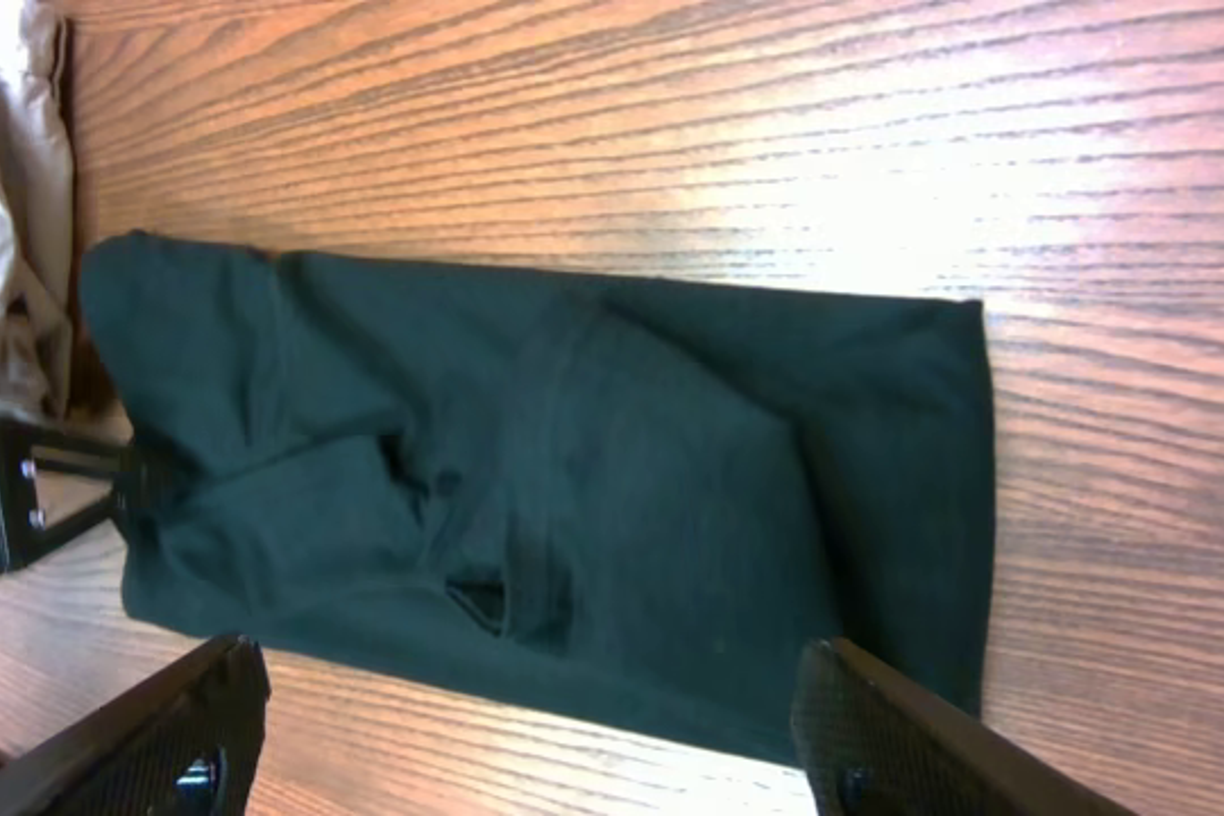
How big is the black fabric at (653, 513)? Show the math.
Real span ≈ 35.4 cm
Edge pixels: (184, 474), (991, 542)
Span in pixels = √((991 − 184)² + (542 − 474)²) = 810 px
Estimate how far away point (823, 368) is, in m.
0.263
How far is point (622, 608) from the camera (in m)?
0.248
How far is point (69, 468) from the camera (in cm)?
33.6
